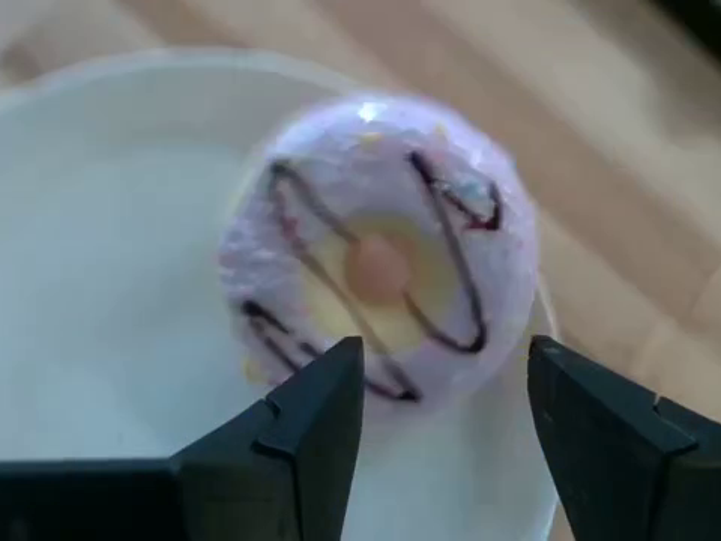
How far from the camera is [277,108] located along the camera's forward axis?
164mm

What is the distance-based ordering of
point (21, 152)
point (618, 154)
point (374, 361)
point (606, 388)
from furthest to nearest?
point (618, 154) > point (21, 152) > point (374, 361) > point (606, 388)

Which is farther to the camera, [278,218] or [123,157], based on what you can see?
[123,157]

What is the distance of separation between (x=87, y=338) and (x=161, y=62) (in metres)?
0.088

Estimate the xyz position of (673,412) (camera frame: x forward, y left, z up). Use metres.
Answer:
(0.065, -0.044, -0.020)

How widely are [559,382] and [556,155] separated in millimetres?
113

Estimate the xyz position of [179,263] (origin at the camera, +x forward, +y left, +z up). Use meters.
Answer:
(0.152, 0.054, 0.002)

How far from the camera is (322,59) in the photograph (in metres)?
0.171

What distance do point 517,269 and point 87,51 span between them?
153mm

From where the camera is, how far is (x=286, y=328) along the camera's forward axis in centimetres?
11.9

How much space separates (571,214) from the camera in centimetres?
16.8

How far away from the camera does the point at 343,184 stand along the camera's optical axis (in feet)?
0.403

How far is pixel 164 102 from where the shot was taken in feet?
0.527

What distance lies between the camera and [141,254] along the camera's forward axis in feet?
0.497

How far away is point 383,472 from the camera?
5.82 inches

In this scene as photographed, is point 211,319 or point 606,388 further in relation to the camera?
point 211,319

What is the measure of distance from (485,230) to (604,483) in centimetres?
6.6

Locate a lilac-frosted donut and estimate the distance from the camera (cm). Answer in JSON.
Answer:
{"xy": [383, 286], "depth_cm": 12.2}
